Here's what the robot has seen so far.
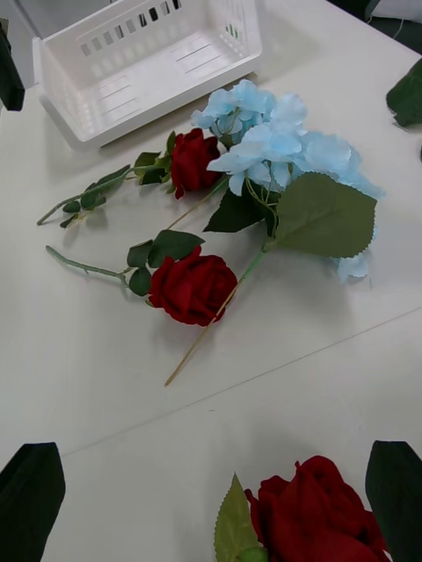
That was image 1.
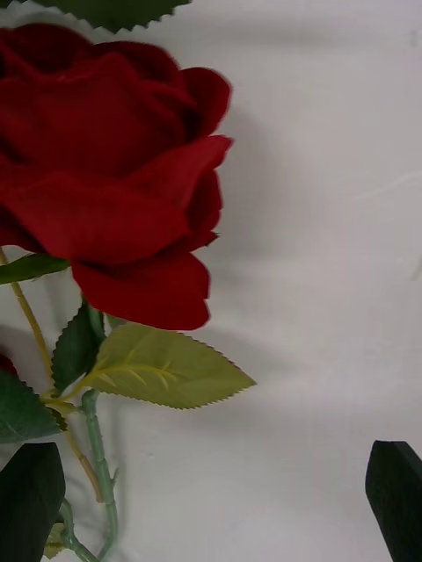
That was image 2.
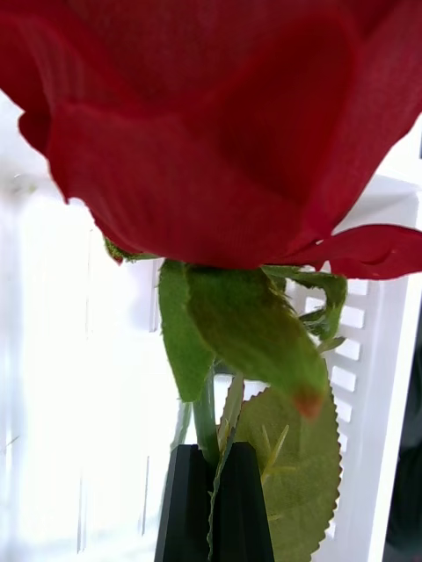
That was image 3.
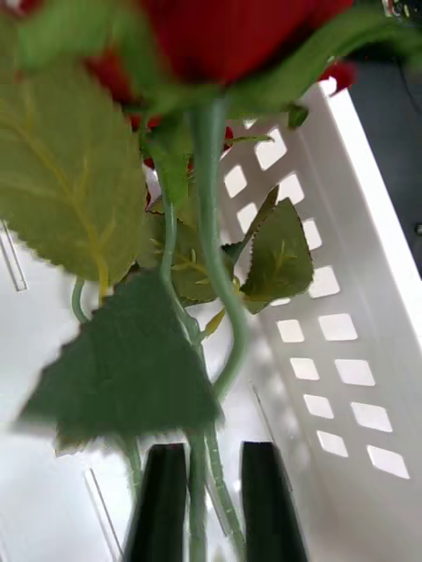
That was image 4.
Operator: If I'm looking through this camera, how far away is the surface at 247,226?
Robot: 22.3 centimetres.
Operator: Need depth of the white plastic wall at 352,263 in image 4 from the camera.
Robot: 16.4 centimetres.
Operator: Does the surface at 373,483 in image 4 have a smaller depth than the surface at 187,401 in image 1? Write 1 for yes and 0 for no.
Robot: 1
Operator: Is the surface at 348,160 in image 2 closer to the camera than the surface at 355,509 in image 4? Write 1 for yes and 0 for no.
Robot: 1
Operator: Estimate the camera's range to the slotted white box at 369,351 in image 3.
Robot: 25.5 centimetres.
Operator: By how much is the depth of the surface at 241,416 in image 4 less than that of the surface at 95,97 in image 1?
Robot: 48.8 centimetres.
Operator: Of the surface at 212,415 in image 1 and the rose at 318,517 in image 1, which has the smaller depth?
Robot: The rose at 318,517 in image 1.
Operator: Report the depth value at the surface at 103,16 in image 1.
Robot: 65.2 centimetres.
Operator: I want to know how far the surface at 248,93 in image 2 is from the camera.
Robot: 12.5 centimetres.
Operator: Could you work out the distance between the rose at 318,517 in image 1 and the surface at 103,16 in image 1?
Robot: 83.0 centimetres.
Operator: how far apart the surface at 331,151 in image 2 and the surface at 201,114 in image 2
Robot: 5.0 centimetres.
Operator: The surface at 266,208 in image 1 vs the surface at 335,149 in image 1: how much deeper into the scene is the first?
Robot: 6.0 centimetres.
